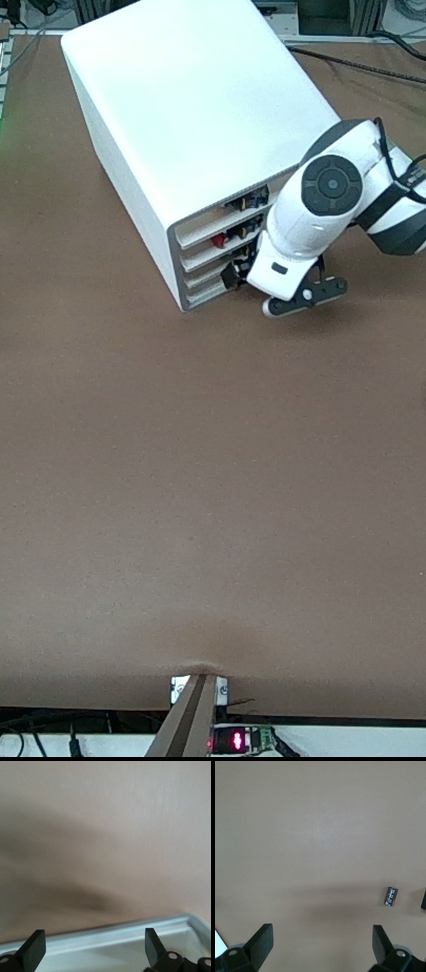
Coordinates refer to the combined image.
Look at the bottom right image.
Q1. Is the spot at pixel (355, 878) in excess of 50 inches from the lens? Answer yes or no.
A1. No.

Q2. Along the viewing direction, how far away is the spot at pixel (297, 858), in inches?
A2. 22.9 inches.

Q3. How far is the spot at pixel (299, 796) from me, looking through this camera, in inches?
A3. 22.3 inches.

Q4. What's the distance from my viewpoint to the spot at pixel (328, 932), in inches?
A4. 23.5 inches.

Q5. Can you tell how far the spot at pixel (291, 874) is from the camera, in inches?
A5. 23.2 inches.

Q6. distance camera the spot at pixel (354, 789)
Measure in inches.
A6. 21.7 inches.

